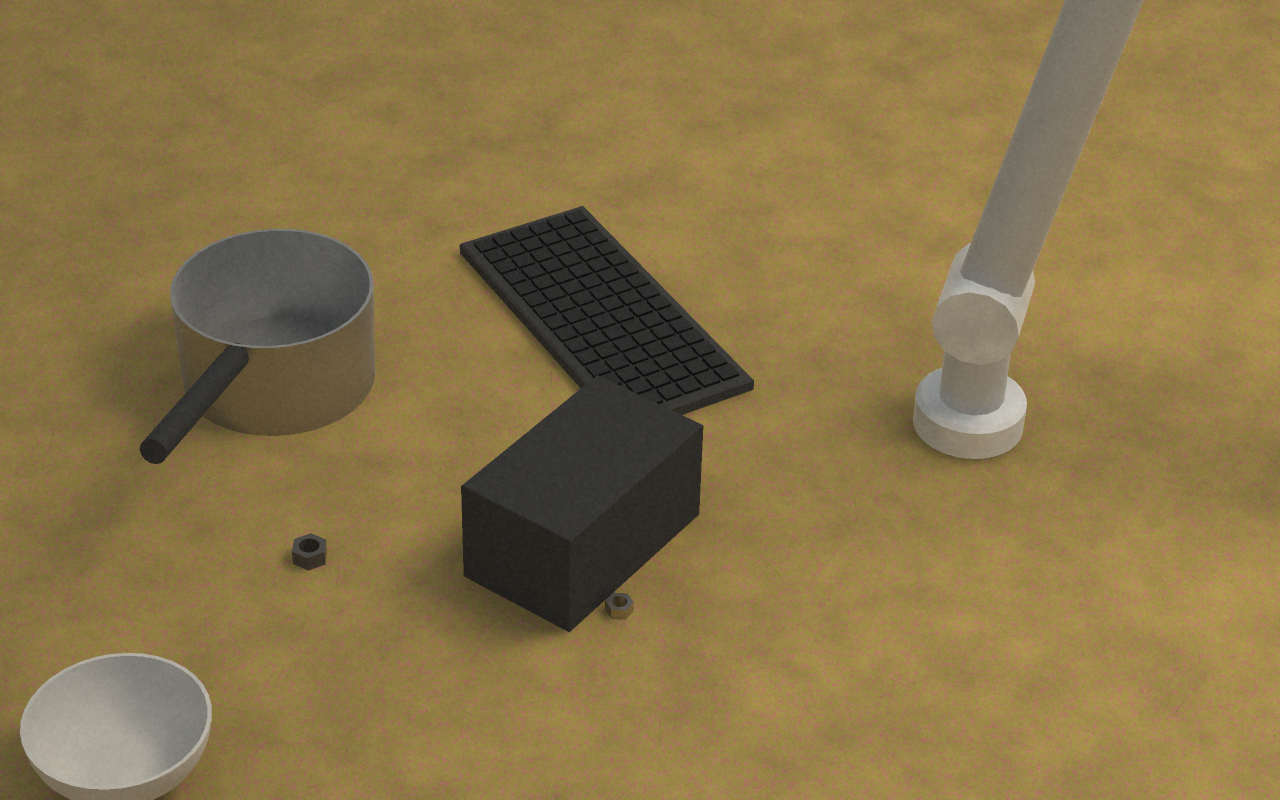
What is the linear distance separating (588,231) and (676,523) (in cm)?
40.8

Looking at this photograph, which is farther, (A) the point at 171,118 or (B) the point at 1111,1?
(A) the point at 171,118

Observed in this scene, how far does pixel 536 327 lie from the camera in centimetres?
228.5

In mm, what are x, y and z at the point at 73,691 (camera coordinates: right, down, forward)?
(-414, 213, 1895)

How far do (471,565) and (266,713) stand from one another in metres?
0.21

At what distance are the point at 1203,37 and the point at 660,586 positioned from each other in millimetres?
1032

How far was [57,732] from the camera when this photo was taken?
1.88 m

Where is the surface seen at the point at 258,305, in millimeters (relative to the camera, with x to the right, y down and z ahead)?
(-337, -83, 2293)

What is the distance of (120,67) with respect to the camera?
2632 mm

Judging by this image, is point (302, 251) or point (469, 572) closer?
point (469, 572)

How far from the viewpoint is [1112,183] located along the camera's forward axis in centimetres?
250.5

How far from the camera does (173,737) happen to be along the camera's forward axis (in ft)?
6.22

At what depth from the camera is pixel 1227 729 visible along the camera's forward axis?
6.358ft

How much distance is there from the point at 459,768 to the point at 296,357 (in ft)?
1.36

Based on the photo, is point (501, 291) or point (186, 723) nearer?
point (186, 723)

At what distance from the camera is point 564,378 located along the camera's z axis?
225.1 cm

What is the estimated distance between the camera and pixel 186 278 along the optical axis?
2.21m
